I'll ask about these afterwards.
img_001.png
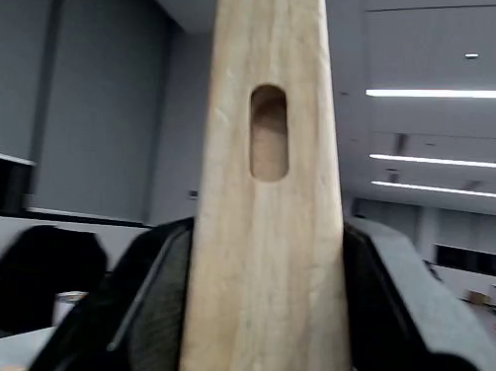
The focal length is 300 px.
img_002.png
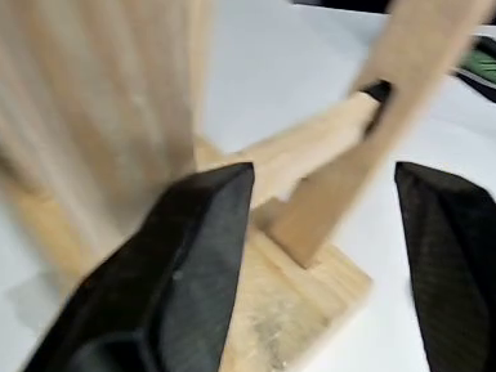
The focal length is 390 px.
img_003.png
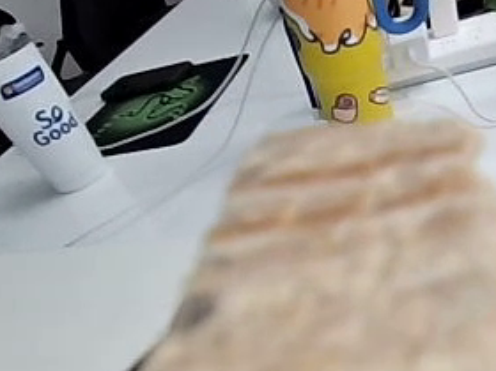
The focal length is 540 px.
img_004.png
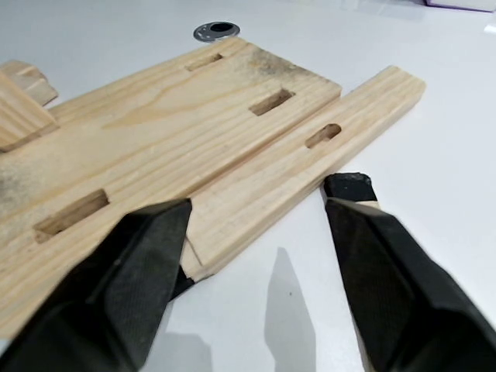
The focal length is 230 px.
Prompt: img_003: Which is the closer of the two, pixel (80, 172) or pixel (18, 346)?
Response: pixel (18, 346)

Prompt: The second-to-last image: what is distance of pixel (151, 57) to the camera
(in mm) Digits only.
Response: 1099

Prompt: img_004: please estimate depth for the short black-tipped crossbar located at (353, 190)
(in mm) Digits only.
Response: 139

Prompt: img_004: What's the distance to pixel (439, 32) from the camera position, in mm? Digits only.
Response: 293

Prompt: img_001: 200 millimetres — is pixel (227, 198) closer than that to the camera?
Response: Yep.

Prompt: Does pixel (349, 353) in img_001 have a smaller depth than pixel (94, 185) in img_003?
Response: Yep.

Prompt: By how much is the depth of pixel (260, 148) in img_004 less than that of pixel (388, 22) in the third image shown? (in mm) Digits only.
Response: 364

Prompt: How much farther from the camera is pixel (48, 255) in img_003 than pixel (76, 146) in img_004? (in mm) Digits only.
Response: 446

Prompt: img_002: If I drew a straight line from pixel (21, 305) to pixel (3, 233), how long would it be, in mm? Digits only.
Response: 54

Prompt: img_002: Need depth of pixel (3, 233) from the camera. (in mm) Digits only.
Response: 264

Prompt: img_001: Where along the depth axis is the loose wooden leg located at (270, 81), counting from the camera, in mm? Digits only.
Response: 90

